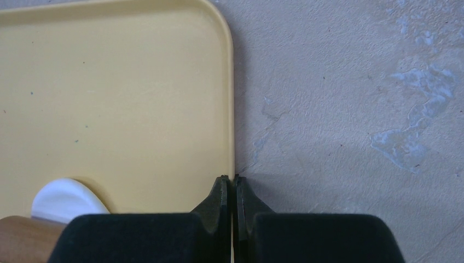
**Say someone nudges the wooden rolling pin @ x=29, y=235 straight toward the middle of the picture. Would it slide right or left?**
right

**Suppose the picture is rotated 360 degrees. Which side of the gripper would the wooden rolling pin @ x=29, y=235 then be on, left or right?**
left

